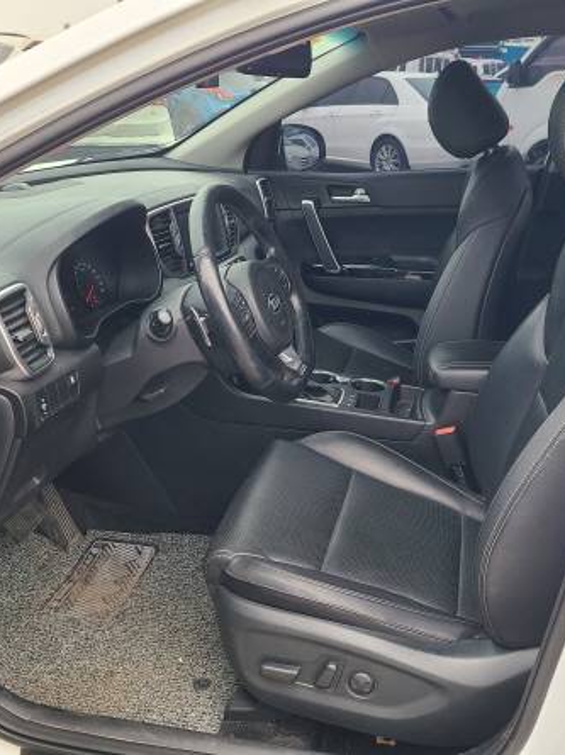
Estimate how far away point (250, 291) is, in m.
1.199
